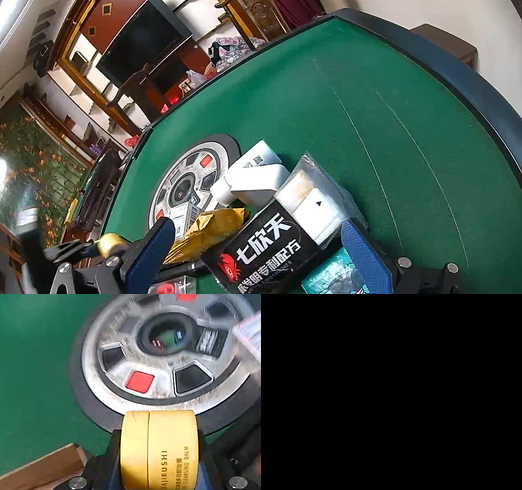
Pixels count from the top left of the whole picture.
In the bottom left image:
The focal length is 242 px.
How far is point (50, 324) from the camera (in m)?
0.315
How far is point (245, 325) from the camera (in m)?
0.189
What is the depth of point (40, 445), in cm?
21.4
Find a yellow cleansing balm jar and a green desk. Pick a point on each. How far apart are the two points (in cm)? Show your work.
Yellow cleansing balm jar: at (160, 450), depth ≈ 9.7 cm
Green desk: at (33, 345), depth ≈ 30.1 cm
Difference across the image ≈ 18.8 cm
Depth difference = 30.1 - 9.7 = 20.4 cm
Total distance = √(difference across the image² + depth difference²) = √(18.8² + 20.4²) = 27.7 cm
